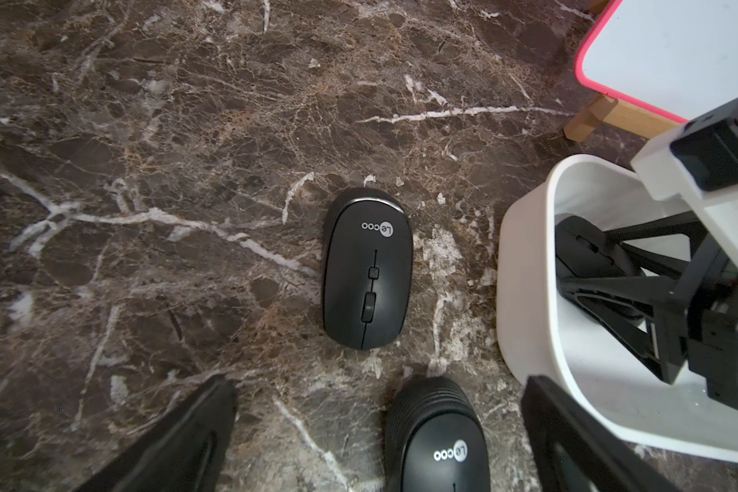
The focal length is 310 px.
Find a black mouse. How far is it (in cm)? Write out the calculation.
Pixel: (369, 239)
Edges: (323, 266), (411, 270)
Apparent span = √((411 - 323)² + (270 - 266)²) = 88 px
Physical span ≈ 5.5 cm
Distance = focal length × physical span / apparent span = 310 × 5.5 / 88 = 19.4 cm
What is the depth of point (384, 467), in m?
0.182
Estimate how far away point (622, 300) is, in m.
0.208
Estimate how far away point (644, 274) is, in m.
0.244
